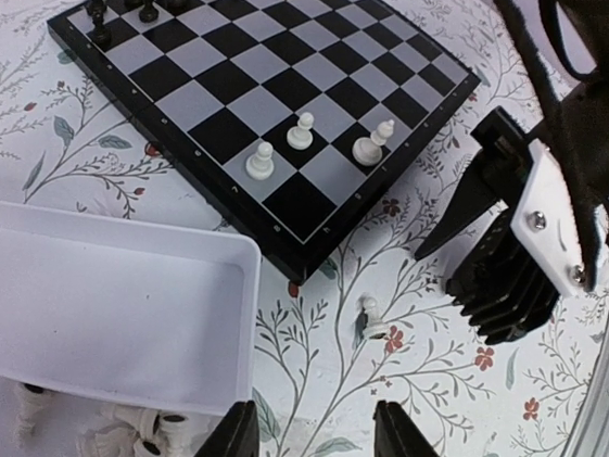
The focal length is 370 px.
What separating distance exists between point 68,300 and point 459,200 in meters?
0.21

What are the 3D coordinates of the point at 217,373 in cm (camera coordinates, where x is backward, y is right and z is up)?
(-17.4, -4.4, -7.3)

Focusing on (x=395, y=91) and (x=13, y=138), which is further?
(x=395, y=91)

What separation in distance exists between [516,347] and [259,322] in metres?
0.19

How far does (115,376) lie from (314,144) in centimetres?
17.4

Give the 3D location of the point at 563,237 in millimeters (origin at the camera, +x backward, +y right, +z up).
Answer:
(-109, 92, -3)

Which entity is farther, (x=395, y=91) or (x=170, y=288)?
(x=395, y=91)

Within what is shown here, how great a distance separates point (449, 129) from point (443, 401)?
218 mm

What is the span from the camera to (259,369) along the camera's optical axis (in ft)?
0.60

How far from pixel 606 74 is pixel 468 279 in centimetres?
11.2

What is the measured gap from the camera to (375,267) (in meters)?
0.22

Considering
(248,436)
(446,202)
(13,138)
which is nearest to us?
(248,436)

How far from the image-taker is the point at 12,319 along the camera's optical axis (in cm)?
15.2

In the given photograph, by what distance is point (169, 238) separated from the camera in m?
0.17

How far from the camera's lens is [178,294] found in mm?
184

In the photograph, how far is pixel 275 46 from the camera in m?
0.25

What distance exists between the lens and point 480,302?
11.3 cm

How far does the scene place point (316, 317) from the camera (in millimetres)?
202

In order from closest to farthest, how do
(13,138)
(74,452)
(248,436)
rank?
(248,436) → (74,452) → (13,138)

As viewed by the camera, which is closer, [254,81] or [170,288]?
[170,288]

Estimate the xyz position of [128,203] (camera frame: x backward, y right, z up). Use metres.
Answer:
(-0.197, -0.101, 0.014)

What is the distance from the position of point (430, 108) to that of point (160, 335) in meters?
0.25

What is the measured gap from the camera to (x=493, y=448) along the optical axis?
195 millimetres
